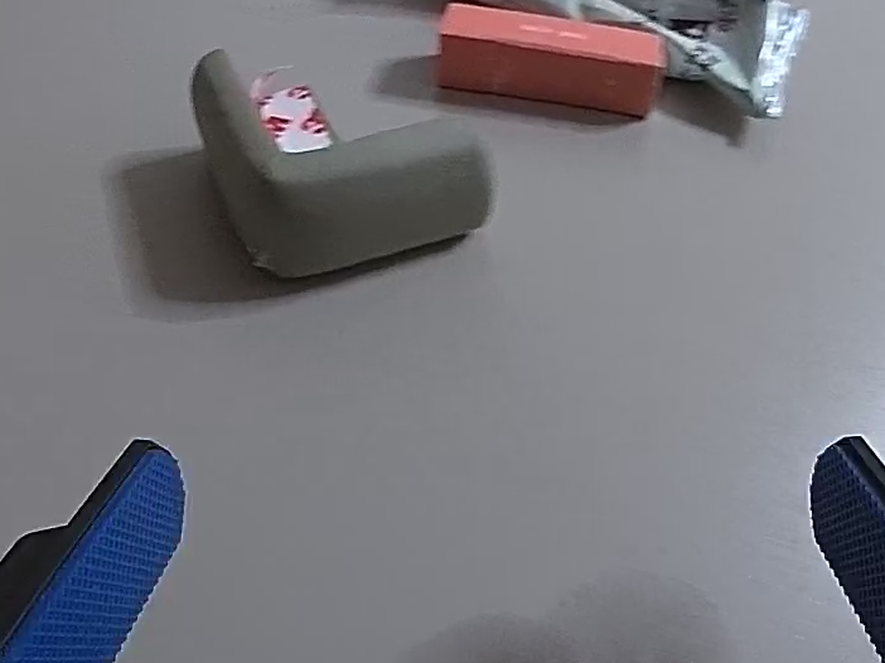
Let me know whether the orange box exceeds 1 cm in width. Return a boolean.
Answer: true
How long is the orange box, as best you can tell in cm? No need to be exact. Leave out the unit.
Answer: 7
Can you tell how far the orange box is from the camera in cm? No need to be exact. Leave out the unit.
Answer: 22
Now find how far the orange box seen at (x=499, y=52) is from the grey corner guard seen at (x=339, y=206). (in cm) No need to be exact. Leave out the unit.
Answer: 8
